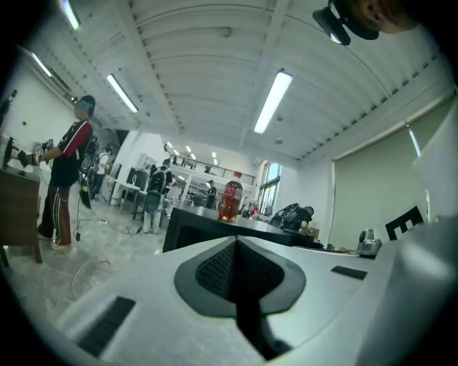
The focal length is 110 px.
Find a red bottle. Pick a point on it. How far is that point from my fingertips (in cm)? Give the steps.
Where the fingertips would meet: pixel (239, 232), depth ≈ 11.0 cm
Red bottle: pixel (230, 201), depth ≈ 32.9 cm
Ahead = object depth - fingertip depth = 32.9 - 11.0 = 21.9 cm
Right of the fingertips ≈ -1.3 cm
Down from the fingertips ≈ 0.4 cm
Distance = √(ahead² + right² + down²) = √(21.9² + (-1.3)² + 0.4²) = 21.9 cm
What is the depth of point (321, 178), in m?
2.045
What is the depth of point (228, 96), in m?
1.647
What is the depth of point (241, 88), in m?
1.450
